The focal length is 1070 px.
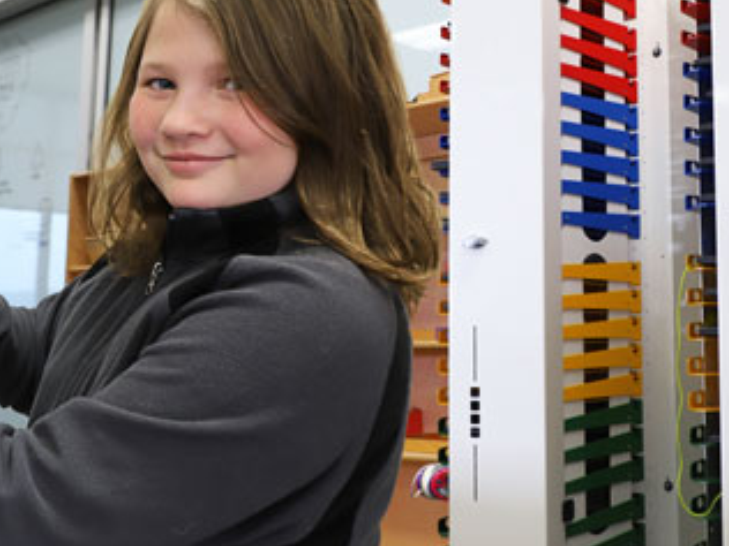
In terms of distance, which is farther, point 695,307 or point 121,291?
point 695,307

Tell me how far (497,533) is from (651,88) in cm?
124

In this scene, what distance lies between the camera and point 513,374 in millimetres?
2278

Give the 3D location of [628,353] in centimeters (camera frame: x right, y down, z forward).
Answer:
(63, 19, 261)

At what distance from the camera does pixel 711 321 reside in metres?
2.21

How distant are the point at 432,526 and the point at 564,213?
3.46 ft

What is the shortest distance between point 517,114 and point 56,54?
11.8 feet

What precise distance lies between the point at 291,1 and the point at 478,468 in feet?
5.31

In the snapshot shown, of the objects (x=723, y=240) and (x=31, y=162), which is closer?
(x=723, y=240)

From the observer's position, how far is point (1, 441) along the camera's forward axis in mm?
723

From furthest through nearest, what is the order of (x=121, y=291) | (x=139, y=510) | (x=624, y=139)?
(x=624, y=139) → (x=121, y=291) → (x=139, y=510)

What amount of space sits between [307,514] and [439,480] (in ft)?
5.53

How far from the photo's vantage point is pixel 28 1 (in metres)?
5.33

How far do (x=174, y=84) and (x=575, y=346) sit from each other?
5.63ft

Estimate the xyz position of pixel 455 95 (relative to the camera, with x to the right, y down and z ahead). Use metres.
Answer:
(0.20, -0.39, 2.33)

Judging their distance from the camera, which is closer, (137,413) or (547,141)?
(137,413)

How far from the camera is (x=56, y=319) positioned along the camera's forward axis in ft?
3.61

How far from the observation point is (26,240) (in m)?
5.30

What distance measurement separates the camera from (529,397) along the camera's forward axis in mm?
2264

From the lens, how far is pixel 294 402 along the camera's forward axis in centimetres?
74

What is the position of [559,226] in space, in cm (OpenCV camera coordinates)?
(42, -10, 233)

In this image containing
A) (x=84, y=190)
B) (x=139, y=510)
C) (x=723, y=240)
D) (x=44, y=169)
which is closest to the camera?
(x=139, y=510)

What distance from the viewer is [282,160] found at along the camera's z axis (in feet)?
2.85
